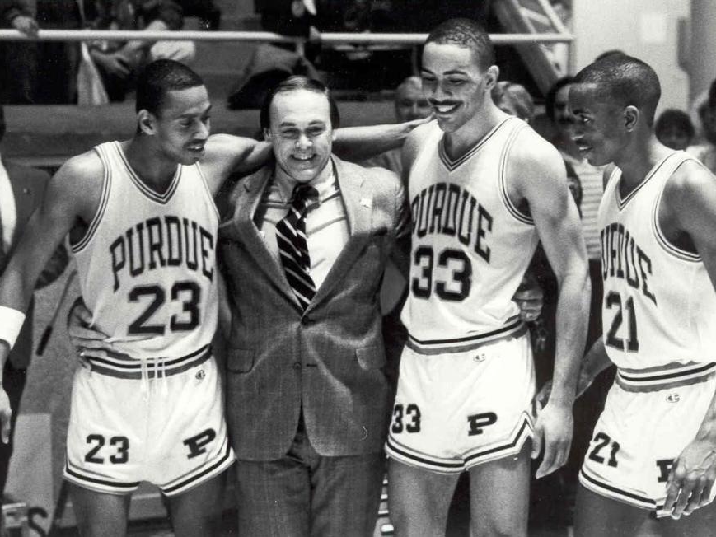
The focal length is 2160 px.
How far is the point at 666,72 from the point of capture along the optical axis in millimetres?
9612

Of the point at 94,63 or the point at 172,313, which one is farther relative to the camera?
the point at 94,63

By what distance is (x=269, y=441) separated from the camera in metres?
7.18

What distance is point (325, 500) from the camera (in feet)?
23.7

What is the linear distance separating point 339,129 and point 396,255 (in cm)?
61

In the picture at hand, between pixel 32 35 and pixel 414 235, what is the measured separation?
217 centimetres

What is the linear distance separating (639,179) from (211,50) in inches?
115

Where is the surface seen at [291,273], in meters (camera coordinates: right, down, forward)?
(-0.22, 0.02, 7.17)

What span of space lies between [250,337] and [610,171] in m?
1.48

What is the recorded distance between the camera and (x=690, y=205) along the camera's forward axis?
656 centimetres

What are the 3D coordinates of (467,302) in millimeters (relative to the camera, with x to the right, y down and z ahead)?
(360, 112, 7081)

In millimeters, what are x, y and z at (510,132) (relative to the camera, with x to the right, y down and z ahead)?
(500, -448, 7080)

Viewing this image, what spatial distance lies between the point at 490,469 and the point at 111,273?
1.41m

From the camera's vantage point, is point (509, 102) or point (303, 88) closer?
point (303, 88)

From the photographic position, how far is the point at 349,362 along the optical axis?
7.26m

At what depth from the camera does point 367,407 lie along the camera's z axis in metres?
7.37

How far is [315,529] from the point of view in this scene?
7.30 meters

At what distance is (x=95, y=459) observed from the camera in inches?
277

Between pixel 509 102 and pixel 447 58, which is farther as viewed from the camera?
pixel 509 102

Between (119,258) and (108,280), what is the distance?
84 millimetres

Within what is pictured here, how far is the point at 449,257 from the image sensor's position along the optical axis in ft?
23.4
